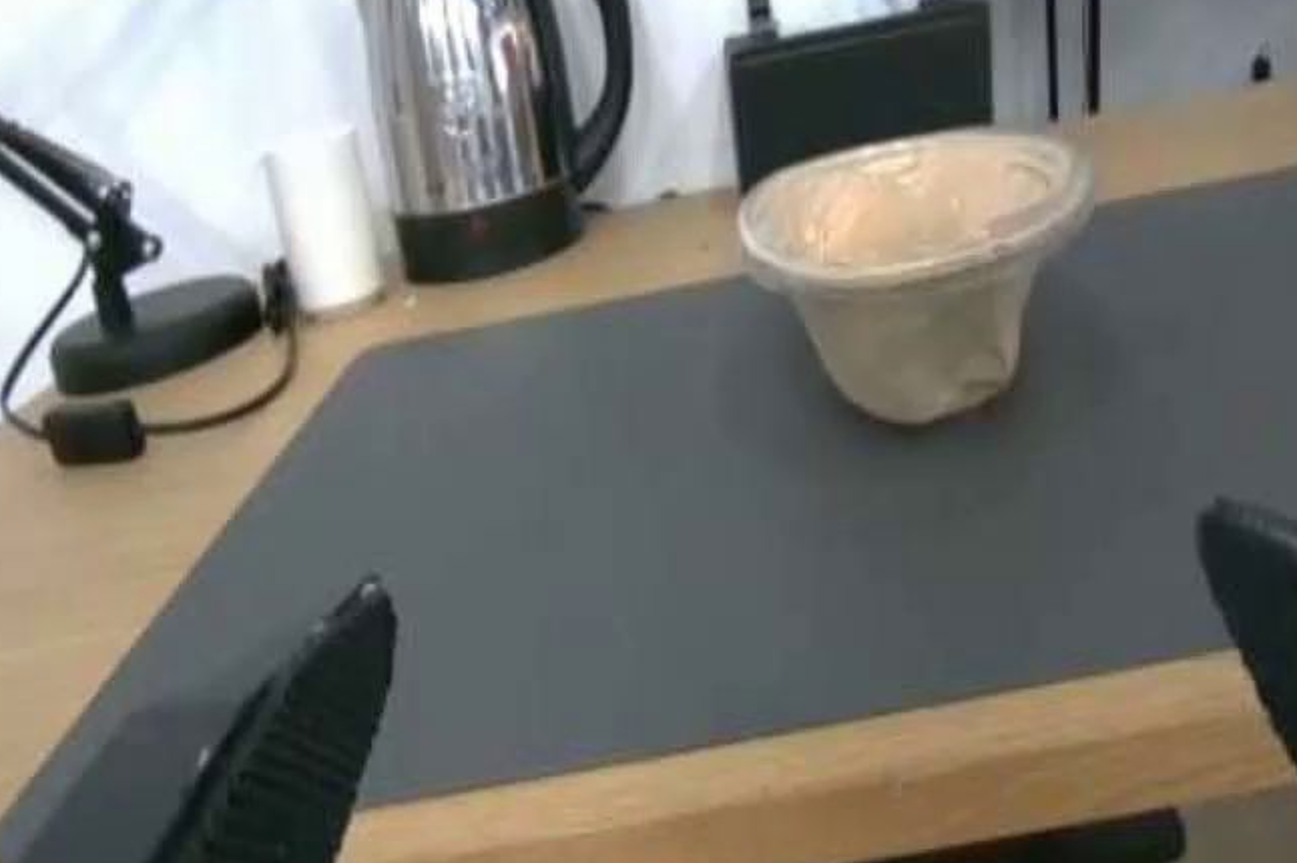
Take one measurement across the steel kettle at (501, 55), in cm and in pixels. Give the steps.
Actual size ≈ 20.0 cm
Opposite edges: (369, 71), (631, 40)
Size in the image = √((631 − 369)² + (71 − 40)²) = 264 px
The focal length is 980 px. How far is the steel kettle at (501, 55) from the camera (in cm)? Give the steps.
Depth = focal length × actual size / size in the image = 980 × 20.0 / 264 = 74.2 cm
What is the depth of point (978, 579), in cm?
31.5
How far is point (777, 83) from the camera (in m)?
0.731
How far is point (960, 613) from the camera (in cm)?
30.0
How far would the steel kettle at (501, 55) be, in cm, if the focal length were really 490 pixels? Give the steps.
Depth = focal length × actual size / size in the image = 490 × 20.0 / 264 = 37.1 cm
